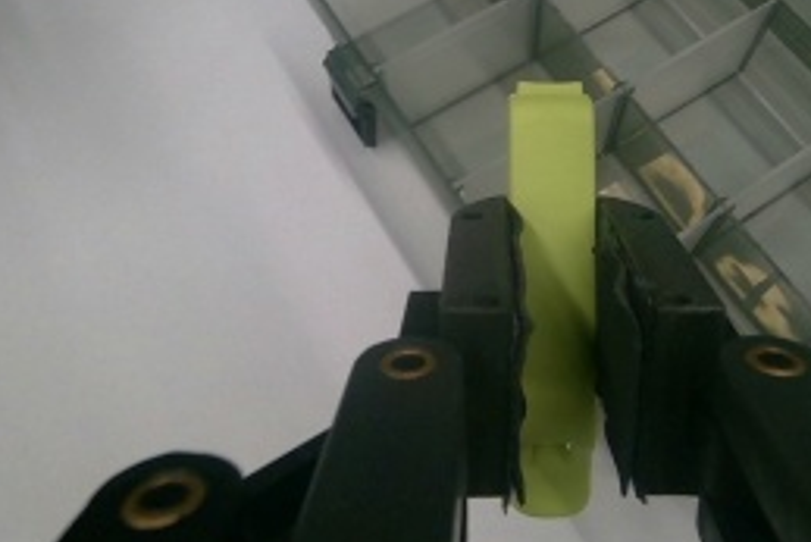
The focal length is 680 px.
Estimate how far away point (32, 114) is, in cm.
26.1
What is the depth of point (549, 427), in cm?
8.9
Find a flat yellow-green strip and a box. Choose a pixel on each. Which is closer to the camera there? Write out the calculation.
Flat yellow-green strip: pixel (552, 289), depth ≈ 9.0 cm
Box: pixel (706, 70), depth ≈ 24.2 cm
Depths: 9.0 < 24.2
Closer: flat yellow-green strip
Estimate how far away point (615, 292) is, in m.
0.082
